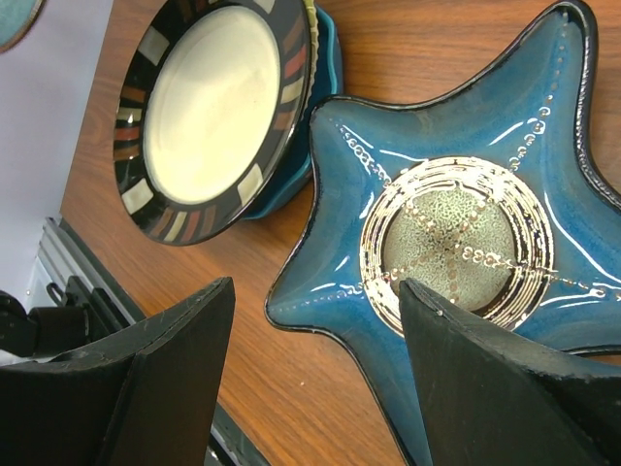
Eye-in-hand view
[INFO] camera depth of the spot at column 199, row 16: 0.312m
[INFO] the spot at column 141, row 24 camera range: 0.512m
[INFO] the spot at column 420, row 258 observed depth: 0.216m
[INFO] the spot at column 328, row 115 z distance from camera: 0.232m
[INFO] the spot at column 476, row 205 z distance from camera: 0.199m
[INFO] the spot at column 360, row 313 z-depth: 0.233m
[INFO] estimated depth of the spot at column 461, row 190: 0.204m
